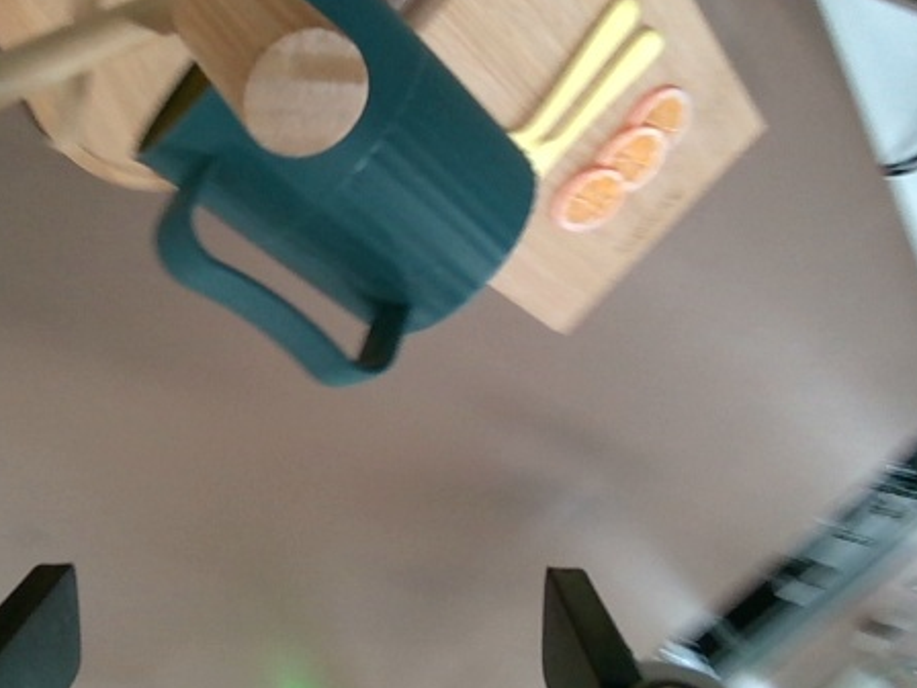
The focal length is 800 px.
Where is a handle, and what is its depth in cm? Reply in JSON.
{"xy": [183, 254], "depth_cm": 19.7}
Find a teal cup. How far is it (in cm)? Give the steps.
Pixel: (402, 218)
Edge pixels: (196, 292), (442, 67)
Apparent size = sqrt((442 - 196)^2 + (292 - 67)^2) = 333 px
True size ≈ 8.6 cm
Depth = focal length * true size / apparent size = 800 * 8.6 / 333 = 20.7 cm
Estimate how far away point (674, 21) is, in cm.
53.9
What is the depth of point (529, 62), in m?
0.506
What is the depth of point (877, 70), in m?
0.703
